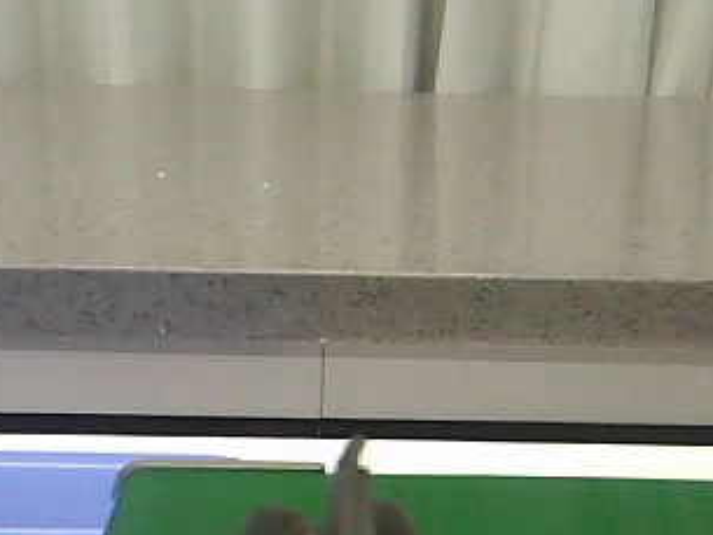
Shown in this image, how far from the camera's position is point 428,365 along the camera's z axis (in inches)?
24.41

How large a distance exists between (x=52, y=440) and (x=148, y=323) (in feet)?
0.27

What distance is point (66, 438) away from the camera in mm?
614

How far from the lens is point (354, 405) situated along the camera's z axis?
2.062ft

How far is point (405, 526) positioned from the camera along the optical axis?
108 mm

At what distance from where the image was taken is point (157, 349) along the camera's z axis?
0.61m

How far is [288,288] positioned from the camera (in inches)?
23.57

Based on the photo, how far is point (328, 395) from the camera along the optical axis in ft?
2.05

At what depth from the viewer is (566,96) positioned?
1.14 meters

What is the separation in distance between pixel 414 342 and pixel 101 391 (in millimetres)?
173

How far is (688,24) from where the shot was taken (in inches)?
44.37

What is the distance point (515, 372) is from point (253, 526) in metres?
0.52

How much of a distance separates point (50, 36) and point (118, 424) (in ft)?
1.96

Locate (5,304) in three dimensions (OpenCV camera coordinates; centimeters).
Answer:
(-18.4, 2.0, 59.7)

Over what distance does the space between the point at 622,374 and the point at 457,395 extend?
9.0cm

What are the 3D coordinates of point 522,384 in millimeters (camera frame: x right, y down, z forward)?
(91, 64, 626)

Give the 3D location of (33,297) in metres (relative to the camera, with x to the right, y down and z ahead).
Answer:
(-0.169, 0.016, 0.595)

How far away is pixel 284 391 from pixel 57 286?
0.13 meters
